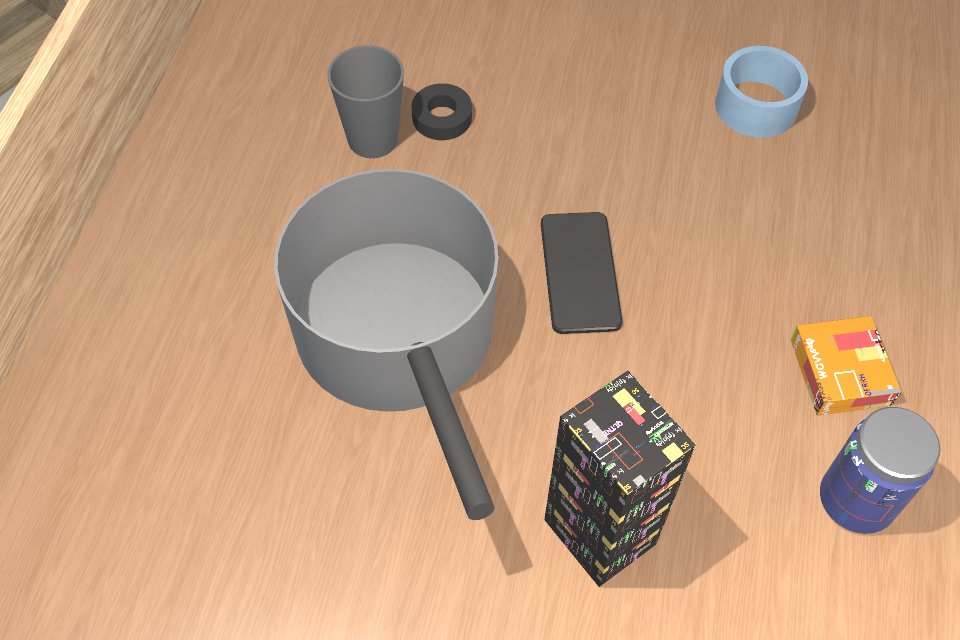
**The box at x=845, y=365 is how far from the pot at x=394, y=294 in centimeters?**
43.7

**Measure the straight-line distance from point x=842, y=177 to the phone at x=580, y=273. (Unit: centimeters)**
31.7

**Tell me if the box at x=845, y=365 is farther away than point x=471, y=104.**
No

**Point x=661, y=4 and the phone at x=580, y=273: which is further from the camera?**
point x=661, y=4

